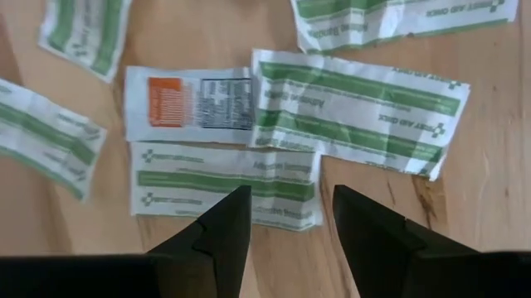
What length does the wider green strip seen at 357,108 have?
3.2 inches.
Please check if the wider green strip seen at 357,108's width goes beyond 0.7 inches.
Yes.
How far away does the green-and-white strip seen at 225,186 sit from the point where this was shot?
4.6 inches.
